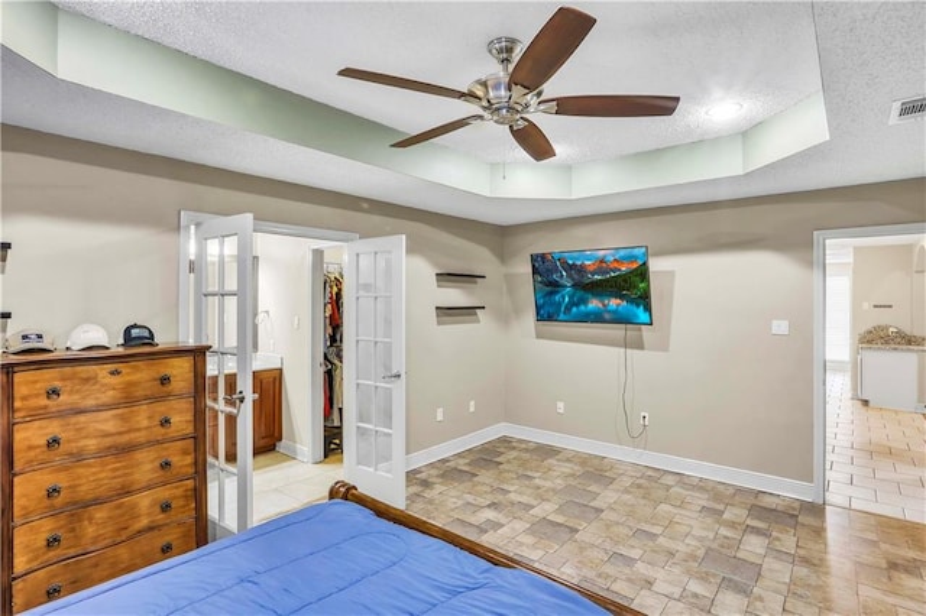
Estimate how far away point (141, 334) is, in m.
2.512
